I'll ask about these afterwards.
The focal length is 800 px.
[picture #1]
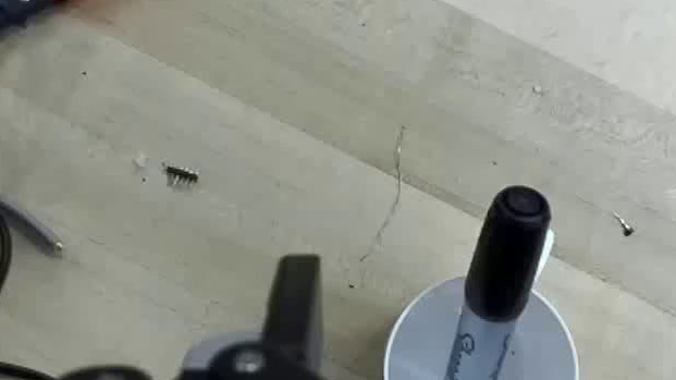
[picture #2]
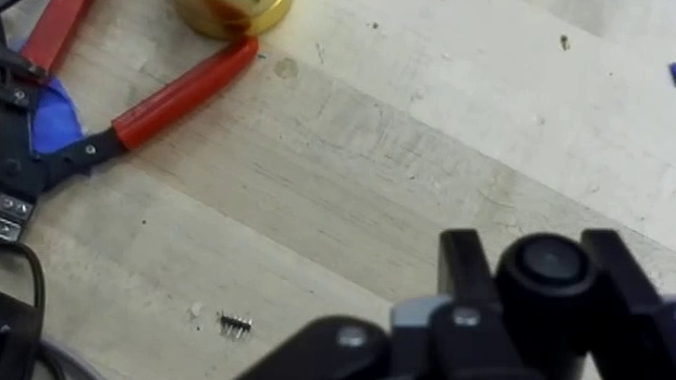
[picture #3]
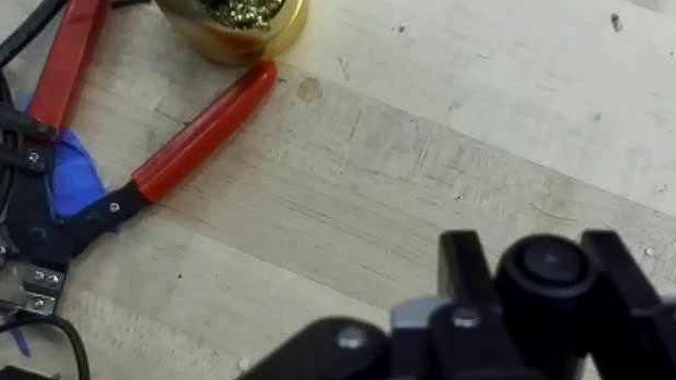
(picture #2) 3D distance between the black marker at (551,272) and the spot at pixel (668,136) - 31.2 cm.
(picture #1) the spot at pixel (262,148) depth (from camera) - 38.9 cm.
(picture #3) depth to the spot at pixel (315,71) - 39.2 cm.
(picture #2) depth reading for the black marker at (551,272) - 14.2 cm.
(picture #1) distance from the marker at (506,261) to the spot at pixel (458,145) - 13.8 cm.
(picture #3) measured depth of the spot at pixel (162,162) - 37.8 cm.
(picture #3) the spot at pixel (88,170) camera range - 39.4 cm.
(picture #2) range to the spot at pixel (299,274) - 40.0 cm.
